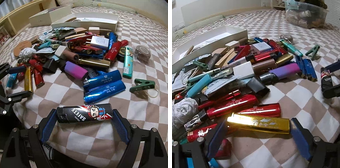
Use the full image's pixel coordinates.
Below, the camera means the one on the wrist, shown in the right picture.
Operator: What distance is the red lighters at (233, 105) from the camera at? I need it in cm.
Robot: 13.8 cm.
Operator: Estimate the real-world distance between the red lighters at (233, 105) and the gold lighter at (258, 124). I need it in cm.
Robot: 5.0 cm.
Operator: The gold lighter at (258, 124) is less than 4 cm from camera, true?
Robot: Nope.
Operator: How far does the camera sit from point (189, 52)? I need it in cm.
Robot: 26.7 cm.
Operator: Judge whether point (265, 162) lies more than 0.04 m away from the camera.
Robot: Yep.
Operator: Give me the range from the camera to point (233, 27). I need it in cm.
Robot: 40.8 cm.
